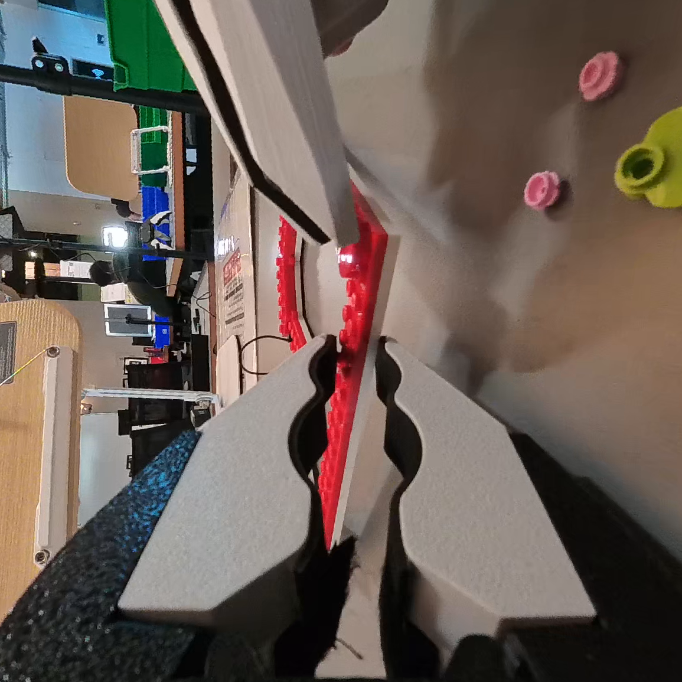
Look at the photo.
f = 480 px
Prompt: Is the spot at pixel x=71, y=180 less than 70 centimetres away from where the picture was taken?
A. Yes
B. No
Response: B

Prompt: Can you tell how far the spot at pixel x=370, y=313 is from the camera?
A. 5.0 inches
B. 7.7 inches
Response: A

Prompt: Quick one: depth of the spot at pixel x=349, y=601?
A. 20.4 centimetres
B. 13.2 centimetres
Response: A

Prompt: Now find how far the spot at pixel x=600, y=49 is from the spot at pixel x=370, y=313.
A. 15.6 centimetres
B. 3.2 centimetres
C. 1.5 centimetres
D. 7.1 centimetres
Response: D

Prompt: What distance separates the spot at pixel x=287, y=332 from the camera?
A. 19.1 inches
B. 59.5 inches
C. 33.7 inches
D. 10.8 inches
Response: D

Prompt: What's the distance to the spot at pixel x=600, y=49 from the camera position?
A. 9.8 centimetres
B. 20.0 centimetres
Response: A

